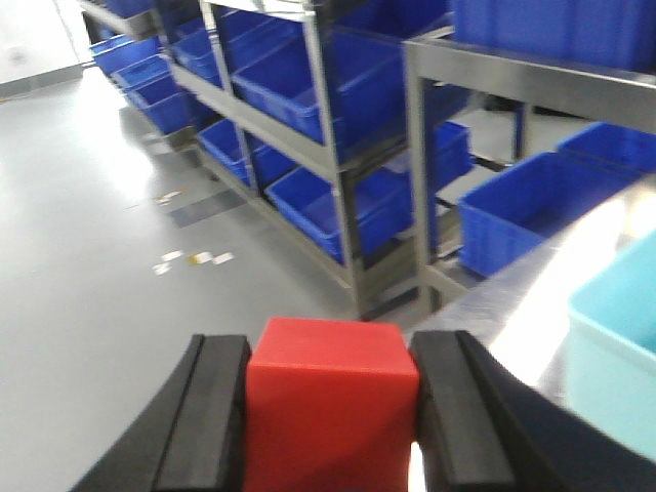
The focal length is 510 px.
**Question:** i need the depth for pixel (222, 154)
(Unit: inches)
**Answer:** roughly 84.1 inches

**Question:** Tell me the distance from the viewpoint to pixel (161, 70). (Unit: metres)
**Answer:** roughly 3.297 metres

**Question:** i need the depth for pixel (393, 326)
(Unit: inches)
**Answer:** roughly 4.8 inches

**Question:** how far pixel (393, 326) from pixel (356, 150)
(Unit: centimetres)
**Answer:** roughly 125.8 centimetres

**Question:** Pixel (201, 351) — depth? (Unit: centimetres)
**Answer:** roughly 10.2 centimetres

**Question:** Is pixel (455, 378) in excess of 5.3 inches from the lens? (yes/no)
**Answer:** no

